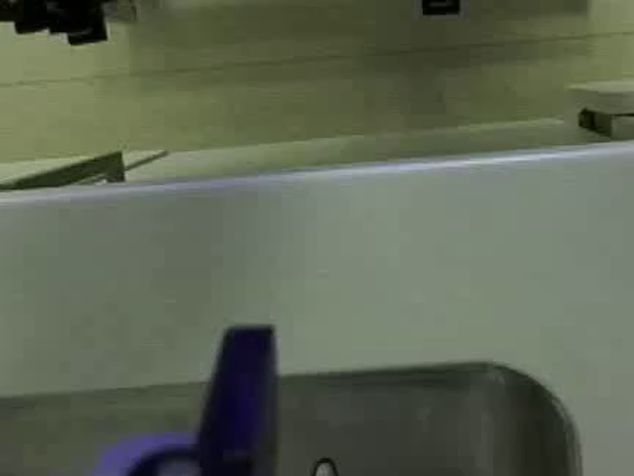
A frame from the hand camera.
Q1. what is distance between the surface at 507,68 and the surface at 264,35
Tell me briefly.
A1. The straight-line distance between the surface at 507,68 and the surface at 264,35 is 19.6 cm.

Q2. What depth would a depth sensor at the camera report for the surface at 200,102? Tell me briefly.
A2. The camera sees the surface at 200,102 at a depth of 87.8 cm.

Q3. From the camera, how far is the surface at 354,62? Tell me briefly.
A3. Seen from the camera, the surface at 354,62 lies at a depth of 86.5 cm.

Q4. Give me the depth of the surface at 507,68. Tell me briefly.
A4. In camera coordinates, the surface at 507,68 has a depth of 85.9 cm.

